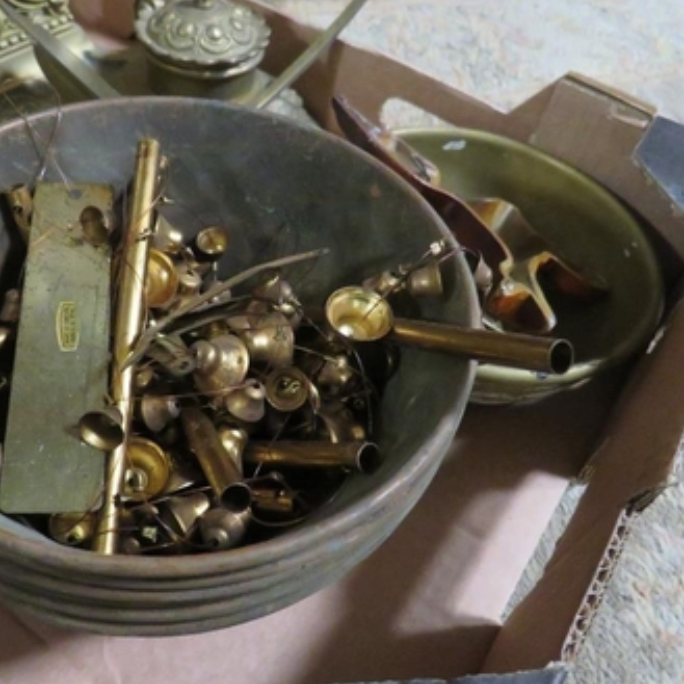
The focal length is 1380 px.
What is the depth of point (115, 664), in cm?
60.9
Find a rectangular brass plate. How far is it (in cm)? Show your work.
Position in the image: (57, 358)
Edge pixels: (44, 512), (73, 183)
Span in the image = √((73 − 44)² + (512 − 183)²) = 330 px
Real span ≈ 13.4 cm
Depth = focal length × real span / span in the image = 1380 × 13.4 / 330 = 56.0 cm
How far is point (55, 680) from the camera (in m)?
0.601
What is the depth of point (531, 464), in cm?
68.8
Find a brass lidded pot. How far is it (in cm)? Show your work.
Position in the image: (202, 44)
Edge pixels: (136, 23), (258, 61)
Span in the image = √((258 − 136)² + (61 − 23)²) = 128 px
Real span ≈ 7.1 cm
Depth = focal length × real span / span in the image = 1380 × 7.1 / 128 = 76.5 cm
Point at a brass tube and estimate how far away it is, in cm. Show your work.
Position in the image: (127, 327)
Edge pixels: (107, 551), (148, 140)
Span in the image = √((148 − 107)² + (551 − 140)²) = 413 px
Real span ≈ 17.3 cm
Depth = focal length × real span / span in the image = 1380 × 17.3 / 413 = 57.8 cm
